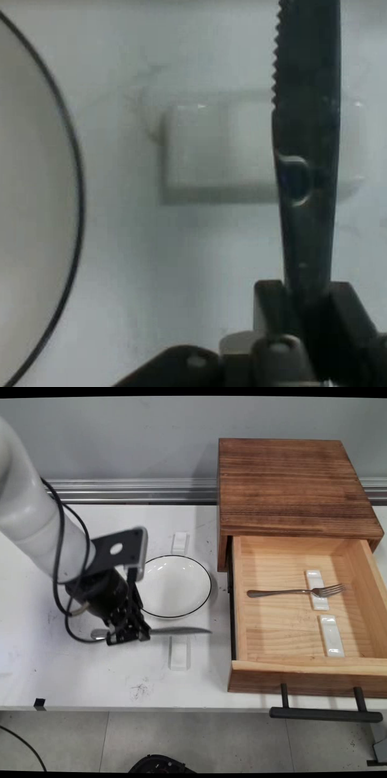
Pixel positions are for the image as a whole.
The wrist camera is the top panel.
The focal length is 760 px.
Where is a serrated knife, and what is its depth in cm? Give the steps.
Location: (310, 125)
Endpoints: (274, 93), (341, 93)
Size in pixels = 341 − 274 = 67 px
Actual size ≈ 1.4 cm
Depth = focal length × actual size / size in pixels = 760 × 1.4 / 67 = 15.9 cm
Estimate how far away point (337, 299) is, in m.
0.167
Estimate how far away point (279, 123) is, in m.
0.170
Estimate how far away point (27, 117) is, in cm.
27.1
